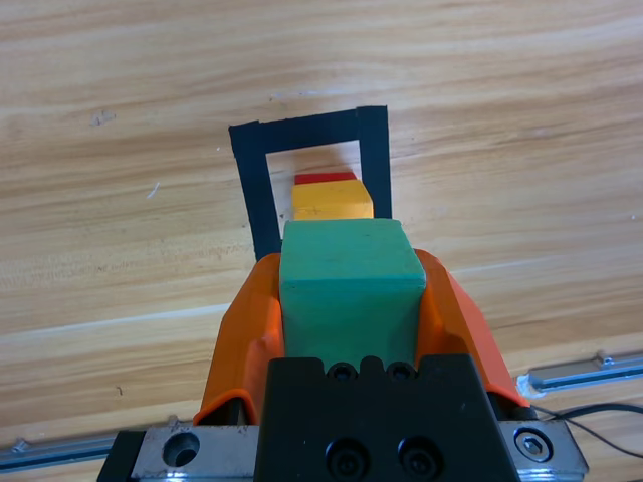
> Find the depth of the point at (140, 81). Use m. Roughly is fine.
Its depth is about 0.24 m.
> How far back from the lens is the point at (422, 60)? Use m. Roughly is fine.
Close to 0.24 m.
> What depth does the camera see the point at (622, 60) at? Use m. Roughly is fine.
Somewhere near 0.25 m.
> Next: the point at (56, 392) or the point at (115, 32), which is closer to the camera?
It's the point at (115, 32).
> How much distance separates the camera from the point at (568, 288)? Use m. Roughly is fine.
Its depth is about 0.32 m.
> Checking: how far is the point at (129, 129) from my camera right now? Use m. Roughly is fine.
Estimated at 0.25 m.
> What's the straight distance from the point at (422, 60) over to the point at (115, 32)? Use m. Roughly is fine.
roughly 0.18 m
